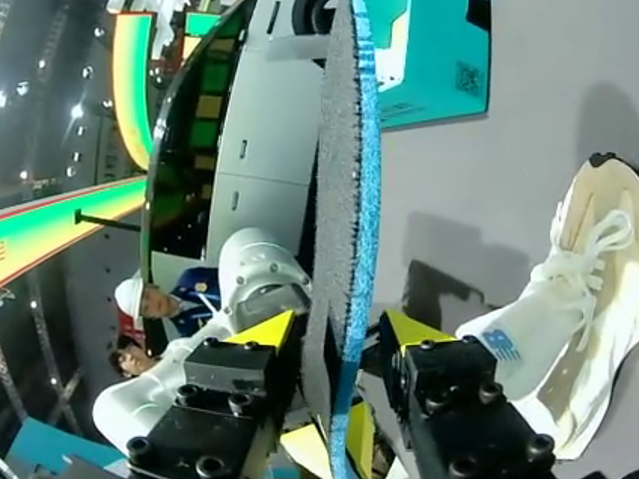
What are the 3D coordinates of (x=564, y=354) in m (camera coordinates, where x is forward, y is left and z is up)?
(0.154, -0.157, -0.082)

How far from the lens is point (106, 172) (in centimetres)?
506.6

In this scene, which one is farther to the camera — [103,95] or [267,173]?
[103,95]

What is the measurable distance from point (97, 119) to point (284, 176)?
491.9 centimetres

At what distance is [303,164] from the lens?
8.383ft

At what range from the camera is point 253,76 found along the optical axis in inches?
90.29

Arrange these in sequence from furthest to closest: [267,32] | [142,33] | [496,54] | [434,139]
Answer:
[142,33] > [267,32] > [434,139] > [496,54]

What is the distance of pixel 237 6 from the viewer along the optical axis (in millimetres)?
2090

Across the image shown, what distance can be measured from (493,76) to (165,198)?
2.57 m

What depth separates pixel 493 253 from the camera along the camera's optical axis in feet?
1.18

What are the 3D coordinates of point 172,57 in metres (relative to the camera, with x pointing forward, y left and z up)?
(4.903, 2.881, 3.346)

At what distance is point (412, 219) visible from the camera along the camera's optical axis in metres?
0.56

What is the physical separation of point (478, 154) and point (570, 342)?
0.31m

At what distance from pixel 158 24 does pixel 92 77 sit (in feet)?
5.87

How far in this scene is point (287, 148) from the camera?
2.50 meters

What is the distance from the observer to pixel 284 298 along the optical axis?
251mm

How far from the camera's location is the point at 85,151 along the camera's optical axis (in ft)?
15.86

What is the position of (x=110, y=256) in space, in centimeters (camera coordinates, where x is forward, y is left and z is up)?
(522.7, 402.6, -45.8)

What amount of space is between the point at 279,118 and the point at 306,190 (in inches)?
25.04

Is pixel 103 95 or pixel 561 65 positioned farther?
pixel 103 95

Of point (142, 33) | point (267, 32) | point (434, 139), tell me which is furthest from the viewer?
point (142, 33)

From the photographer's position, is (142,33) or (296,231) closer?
(296,231)

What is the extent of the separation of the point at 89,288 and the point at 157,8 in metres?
5.96
